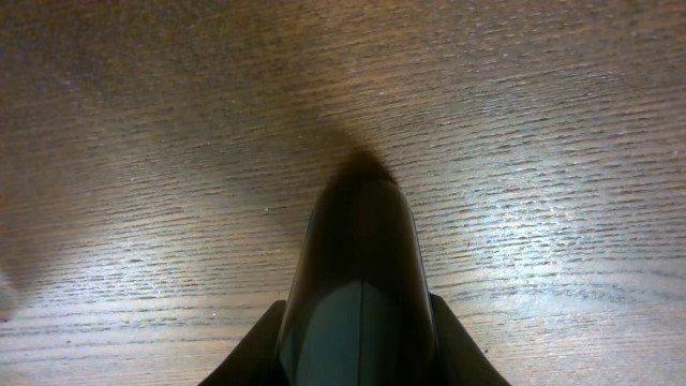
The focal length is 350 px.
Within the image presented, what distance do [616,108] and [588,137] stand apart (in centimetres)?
1.0

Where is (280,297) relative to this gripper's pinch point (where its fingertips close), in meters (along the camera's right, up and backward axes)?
(-0.025, -0.009, -0.051)

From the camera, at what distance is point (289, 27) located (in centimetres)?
9.7

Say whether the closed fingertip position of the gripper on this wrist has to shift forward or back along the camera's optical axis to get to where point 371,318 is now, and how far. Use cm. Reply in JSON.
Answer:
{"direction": "back", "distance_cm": 3.1}

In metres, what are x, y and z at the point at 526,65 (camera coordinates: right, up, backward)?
(0.054, 0.036, -0.099)

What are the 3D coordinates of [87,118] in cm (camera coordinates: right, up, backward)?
(-8.3, 2.4, -11.3)

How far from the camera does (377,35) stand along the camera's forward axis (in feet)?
0.32

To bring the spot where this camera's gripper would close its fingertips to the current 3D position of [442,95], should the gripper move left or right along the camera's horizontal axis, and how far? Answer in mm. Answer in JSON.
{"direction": "right", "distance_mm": 31}

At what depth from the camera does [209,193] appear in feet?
0.41

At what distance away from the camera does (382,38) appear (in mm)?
97

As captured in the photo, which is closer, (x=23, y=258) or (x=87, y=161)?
(x=87, y=161)

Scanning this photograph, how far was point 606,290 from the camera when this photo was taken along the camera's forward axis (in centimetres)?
13.5

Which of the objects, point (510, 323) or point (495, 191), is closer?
point (495, 191)

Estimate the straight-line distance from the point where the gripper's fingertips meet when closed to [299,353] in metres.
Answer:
0.03

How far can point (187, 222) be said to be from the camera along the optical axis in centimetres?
13.0

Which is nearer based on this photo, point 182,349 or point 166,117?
point 166,117

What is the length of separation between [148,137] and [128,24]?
0.113 feet

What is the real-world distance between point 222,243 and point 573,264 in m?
0.13

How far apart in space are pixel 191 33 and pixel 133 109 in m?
0.03

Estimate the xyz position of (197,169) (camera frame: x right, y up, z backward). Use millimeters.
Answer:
(-49, 8, -120)

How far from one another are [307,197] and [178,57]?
59 millimetres

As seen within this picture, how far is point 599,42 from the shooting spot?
0.10 meters

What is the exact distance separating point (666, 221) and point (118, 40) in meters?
0.19

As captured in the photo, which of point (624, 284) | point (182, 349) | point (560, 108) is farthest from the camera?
point (182, 349)

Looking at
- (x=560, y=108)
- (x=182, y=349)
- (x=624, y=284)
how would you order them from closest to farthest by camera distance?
(x=560, y=108), (x=624, y=284), (x=182, y=349)

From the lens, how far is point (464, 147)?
0.11 metres

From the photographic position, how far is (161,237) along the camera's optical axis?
13.4 cm
